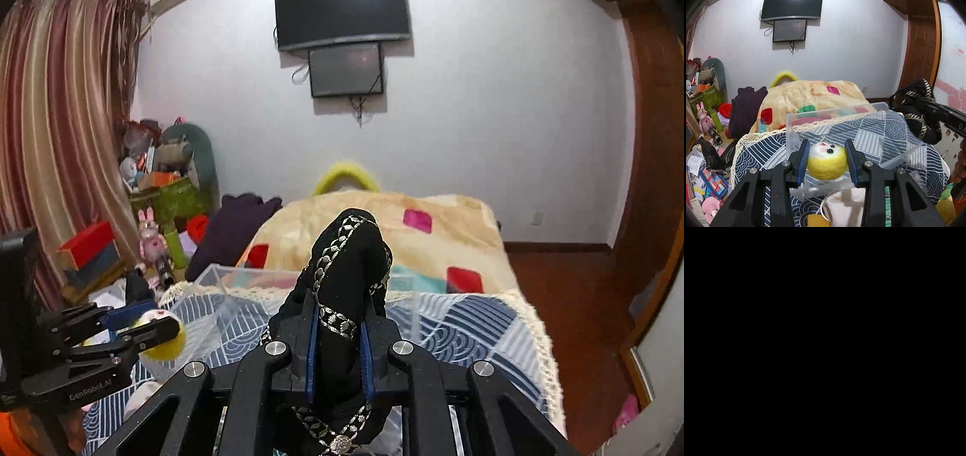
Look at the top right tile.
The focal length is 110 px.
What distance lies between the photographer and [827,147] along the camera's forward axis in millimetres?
109

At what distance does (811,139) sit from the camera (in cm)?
26.6

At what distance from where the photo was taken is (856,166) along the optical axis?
0.078m

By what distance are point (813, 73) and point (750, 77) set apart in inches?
34.57

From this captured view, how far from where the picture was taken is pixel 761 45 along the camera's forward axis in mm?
1015

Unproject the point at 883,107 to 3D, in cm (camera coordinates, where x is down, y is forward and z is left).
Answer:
(-1.7, 28.1, -15.8)

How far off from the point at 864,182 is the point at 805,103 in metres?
0.563

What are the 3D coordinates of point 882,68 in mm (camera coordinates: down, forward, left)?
(-828, 1716, -1022)

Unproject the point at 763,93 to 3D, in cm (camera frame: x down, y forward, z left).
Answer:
(-13.5, 65.8, 41.7)

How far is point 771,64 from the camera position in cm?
120.0

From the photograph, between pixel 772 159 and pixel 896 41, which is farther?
pixel 896 41

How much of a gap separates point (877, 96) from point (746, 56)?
232.6cm

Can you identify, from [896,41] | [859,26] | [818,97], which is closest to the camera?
[818,97]

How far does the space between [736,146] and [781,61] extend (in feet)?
4.196

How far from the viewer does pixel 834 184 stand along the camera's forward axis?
0.381 feet

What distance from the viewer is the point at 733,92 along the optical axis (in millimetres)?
1166

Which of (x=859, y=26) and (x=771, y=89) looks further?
(x=859, y=26)

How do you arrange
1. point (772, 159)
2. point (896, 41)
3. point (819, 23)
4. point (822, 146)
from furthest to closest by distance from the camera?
point (896, 41) → point (819, 23) → point (772, 159) → point (822, 146)

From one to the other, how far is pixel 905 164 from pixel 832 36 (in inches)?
60.73

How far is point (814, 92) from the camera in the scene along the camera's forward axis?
68.2 centimetres

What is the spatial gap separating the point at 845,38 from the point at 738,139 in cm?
162.1

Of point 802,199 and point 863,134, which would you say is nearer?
point 802,199

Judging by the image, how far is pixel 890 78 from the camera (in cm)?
189.5
